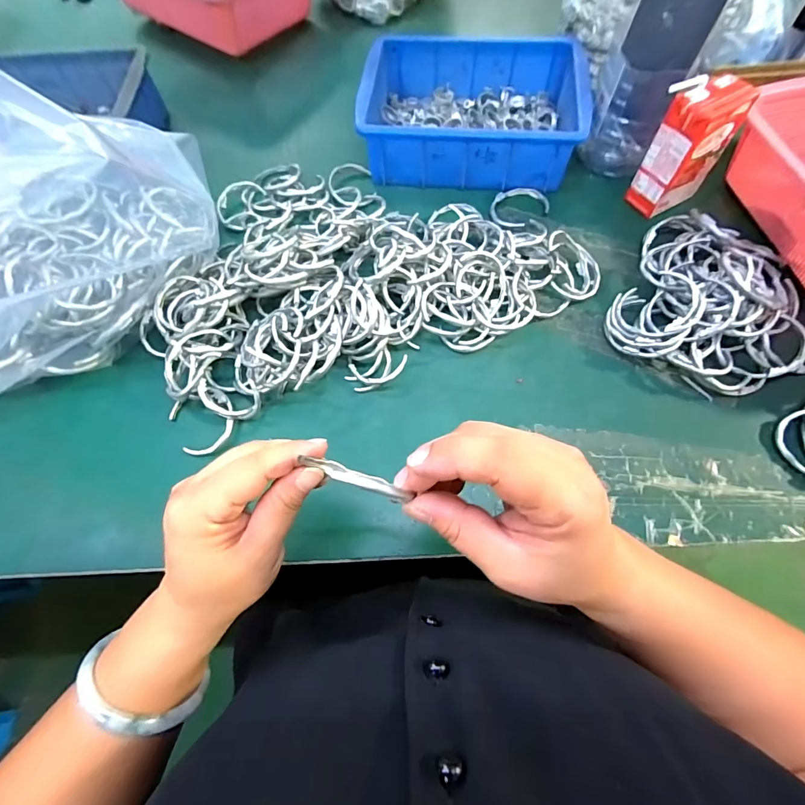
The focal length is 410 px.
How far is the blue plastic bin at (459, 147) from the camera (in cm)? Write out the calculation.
Edge pixels: (355, 112), (592, 115)
Actual size: about 27.6 cm
Apparent size = sqrt((592 - 355)^2 + (115 - 112)^2) = 237 px
Distance = focal length * actual size / apparent size = 410 * 27.6 / 237 = 47.7 cm
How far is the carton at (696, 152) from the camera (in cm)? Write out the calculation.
Edge pixels: (722, 74), (650, 218)
Actual size: about 16.2 cm
Apparent size = sqrt((722 - 650)^2 + (218 - 74)^2) = 161 px
Distance = focal length * actual size / apparent size = 410 * 16.2 / 161 = 41.3 cm
